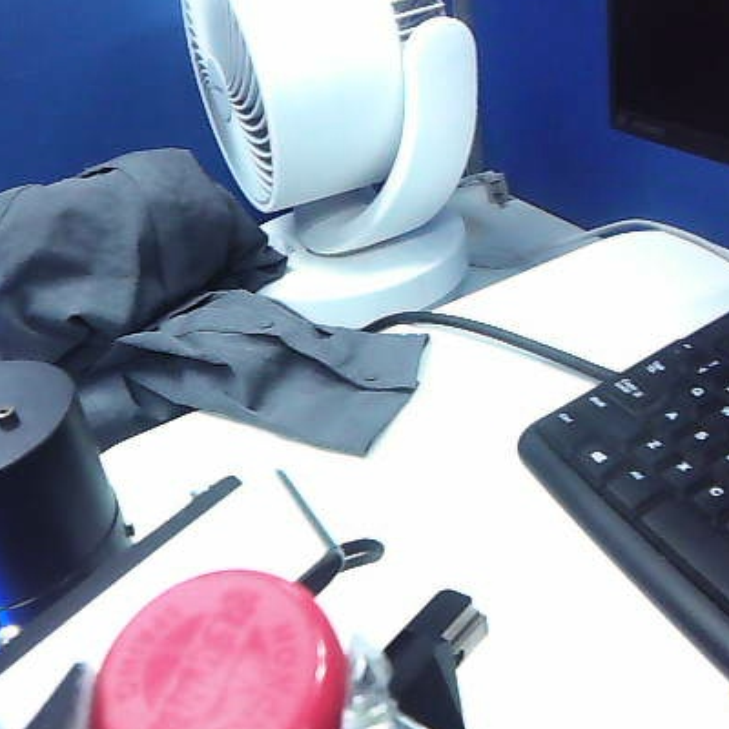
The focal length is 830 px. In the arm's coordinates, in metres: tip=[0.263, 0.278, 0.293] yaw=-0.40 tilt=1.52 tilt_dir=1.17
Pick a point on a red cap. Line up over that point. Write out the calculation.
Red cap: at (223, 691)
Spot straight below the gripper: (219, 682)
Gap right in the image: about 0.002 m
Gap up in the image: about -0.004 m
Image right, in the arm's axes = (cos(yaw), sin(yaw)) = (cos(-0.40), sin(-0.40)) = (0.921, -0.389)
Image up, in the arm's axes = (-sin(yaw), cos(yaw)) = (0.389, 0.921)
Move = gap right * image right + gap up * image up = 0.002 * (0.921, -0.389) + (-0.004) * (0.389, 0.921) = (0.000, -0.004) m
Goal = tip + move = (0.263, 0.278) + (0.000, -0.004) = (0.263, 0.274) m
Distance to move = sqrt(0.000^2 + (-0.004)^2) = 0.004 m
Lined up before moving (within 0.02 m)? 0.004 < 0.02, so yes
